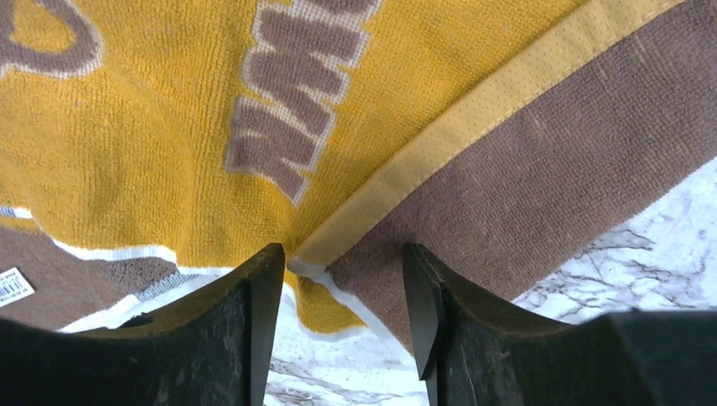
the small sewn label L-R distance from jaws (cm; positive means right) = -16.9
depth to the cloth at pixel column 336, row 128 (cm) = 13.3
the small sewn label depth estimate (cm) = 18.3
